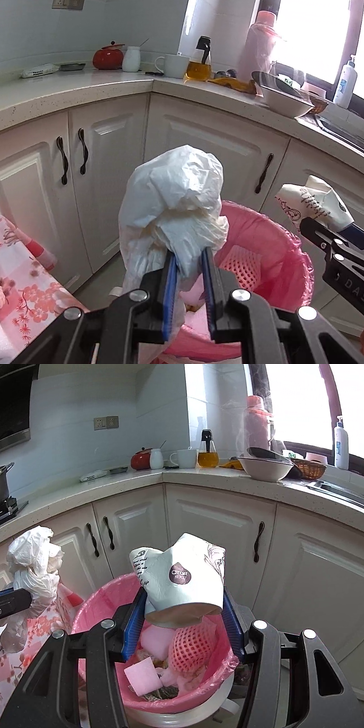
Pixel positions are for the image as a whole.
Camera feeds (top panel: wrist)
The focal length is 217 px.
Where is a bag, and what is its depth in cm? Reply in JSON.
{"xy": [173, 203], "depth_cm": 10.2}
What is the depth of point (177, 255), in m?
0.105
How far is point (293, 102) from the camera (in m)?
0.420
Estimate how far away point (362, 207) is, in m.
0.461
